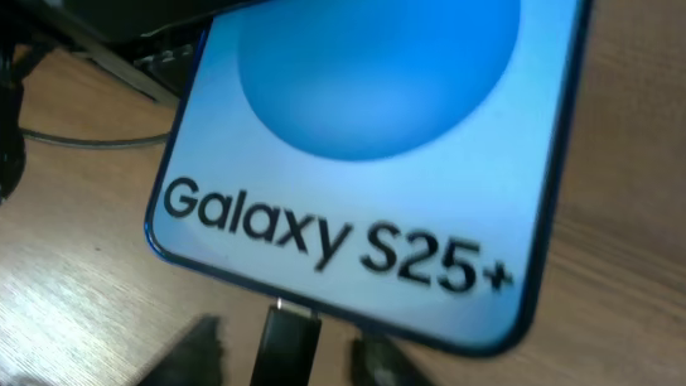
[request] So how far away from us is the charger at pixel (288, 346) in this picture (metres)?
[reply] about 0.079 metres
